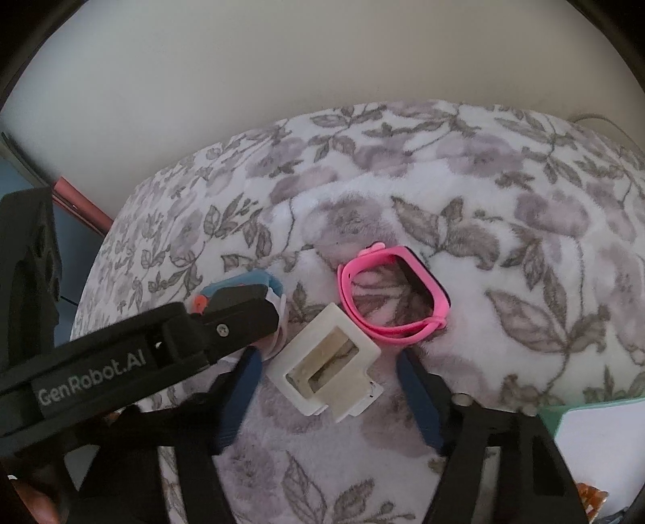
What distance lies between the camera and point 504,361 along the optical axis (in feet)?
0.33

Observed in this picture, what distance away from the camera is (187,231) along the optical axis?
26.1 cm

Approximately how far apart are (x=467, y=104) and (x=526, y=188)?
13.3 cm

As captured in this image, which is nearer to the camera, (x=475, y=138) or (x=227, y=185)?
(x=475, y=138)

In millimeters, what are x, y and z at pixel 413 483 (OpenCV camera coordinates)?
(45, 105, 93)

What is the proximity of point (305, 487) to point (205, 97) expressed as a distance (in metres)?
0.50

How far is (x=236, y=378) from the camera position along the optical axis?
0.09 m

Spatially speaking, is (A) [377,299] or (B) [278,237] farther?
(B) [278,237]

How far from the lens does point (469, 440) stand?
2.10 inches

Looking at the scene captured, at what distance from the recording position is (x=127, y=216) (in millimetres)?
436

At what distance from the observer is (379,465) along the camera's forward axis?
10.4 cm

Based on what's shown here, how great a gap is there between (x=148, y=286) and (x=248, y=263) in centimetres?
17.5

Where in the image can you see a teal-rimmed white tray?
[585,419]

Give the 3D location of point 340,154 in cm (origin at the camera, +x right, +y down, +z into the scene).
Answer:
(1.2, -12.0, 20.8)

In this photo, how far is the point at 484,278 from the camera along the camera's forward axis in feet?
0.40

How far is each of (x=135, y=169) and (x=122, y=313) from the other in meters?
0.49

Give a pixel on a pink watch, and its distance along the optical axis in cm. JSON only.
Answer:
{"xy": [390, 294], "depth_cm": 14.1}

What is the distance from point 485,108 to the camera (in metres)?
0.17

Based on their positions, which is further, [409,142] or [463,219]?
[409,142]
